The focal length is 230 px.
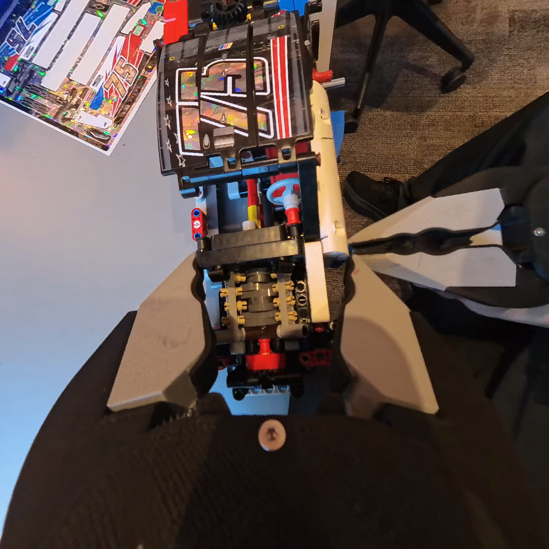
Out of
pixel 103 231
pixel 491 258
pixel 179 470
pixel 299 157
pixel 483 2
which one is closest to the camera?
pixel 179 470

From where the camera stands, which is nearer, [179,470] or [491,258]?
[179,470]

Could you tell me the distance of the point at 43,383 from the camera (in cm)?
17.4

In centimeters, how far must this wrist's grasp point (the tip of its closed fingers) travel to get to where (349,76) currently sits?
112.3

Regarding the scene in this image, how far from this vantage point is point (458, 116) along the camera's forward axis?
2.751ft

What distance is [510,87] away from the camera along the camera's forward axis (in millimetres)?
828

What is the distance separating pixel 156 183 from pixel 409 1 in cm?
107.1

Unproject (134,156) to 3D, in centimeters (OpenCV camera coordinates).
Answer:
(-11.7, -9.8, 19.2)

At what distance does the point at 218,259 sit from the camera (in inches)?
4.62

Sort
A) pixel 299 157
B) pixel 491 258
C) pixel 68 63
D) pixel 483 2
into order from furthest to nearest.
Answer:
pixel 483 2
pixel 68 63
pixel 491 258
pixel 299 157

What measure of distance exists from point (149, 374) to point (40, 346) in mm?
186

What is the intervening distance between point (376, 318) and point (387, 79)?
3.895ft

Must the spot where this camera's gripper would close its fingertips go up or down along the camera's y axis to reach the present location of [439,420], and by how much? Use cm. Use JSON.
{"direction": "down", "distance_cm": 5.0}

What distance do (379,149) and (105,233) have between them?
962 millimetres

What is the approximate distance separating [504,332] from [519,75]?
3.691ft

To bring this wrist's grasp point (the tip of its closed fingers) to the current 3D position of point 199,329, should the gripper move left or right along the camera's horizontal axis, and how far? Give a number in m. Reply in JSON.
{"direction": "left", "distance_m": 0.026}

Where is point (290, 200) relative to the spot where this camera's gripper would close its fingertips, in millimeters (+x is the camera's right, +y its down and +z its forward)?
(8, -22, -39)

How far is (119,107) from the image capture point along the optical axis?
20.0 cm

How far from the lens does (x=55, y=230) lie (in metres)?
0.192

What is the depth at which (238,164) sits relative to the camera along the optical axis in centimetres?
10.3

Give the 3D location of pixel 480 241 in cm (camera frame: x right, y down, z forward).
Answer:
(14.5, -2.3, 16.2)

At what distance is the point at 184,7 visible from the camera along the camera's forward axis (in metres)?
0.141

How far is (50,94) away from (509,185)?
1.240ft

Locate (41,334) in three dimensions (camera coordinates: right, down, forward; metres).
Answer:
(-0.182, 0.047, 0.180)

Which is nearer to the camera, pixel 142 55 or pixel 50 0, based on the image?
pixel 142 55

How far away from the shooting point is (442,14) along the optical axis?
0.898 metres

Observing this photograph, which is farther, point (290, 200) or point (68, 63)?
point (68, 63)
